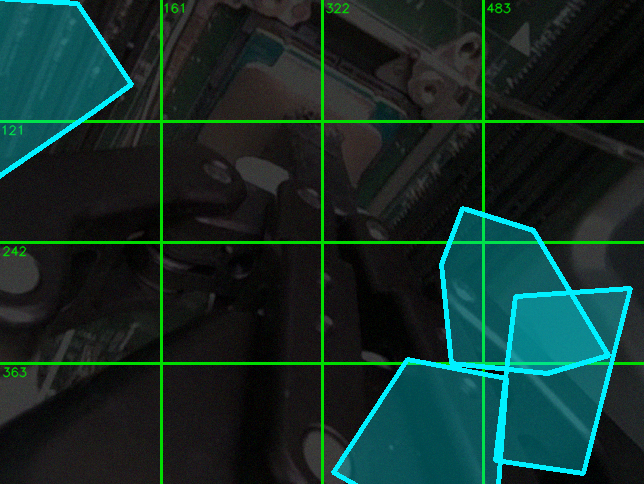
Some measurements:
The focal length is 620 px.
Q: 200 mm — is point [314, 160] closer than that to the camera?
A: yes
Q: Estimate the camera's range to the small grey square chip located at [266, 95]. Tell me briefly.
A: Depth: 150 mm.
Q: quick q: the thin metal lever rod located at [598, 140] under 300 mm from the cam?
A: yes
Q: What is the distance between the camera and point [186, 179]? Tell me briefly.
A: Approximately 103 mm.
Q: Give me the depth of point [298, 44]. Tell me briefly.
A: The depth is 148 mm.
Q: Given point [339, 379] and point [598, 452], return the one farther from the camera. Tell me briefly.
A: Point [598, 452] is deeper.
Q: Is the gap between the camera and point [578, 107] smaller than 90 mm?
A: no
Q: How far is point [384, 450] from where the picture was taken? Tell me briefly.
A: It's about 80 mm away.
